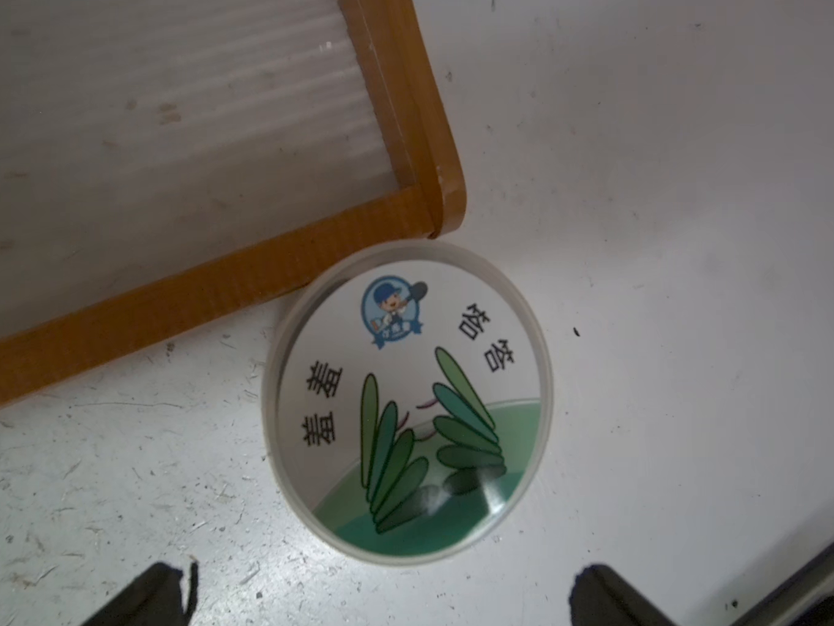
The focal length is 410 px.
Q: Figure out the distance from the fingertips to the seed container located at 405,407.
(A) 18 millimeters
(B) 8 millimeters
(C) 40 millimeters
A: C
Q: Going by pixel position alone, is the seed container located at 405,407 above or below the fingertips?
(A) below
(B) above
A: B
